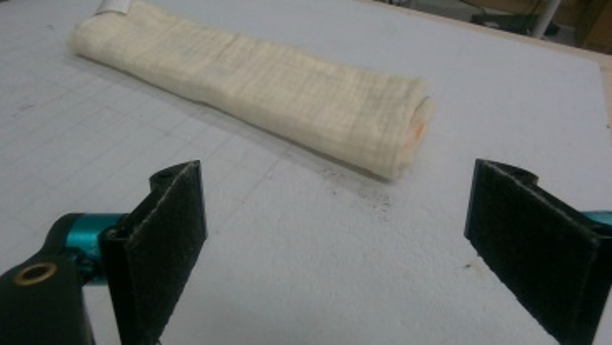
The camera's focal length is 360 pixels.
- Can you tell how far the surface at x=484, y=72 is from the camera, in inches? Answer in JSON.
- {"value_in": 13.1}
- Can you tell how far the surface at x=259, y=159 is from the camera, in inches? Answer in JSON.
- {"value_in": 9.1}
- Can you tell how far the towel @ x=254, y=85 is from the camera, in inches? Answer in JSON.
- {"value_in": 10.0}
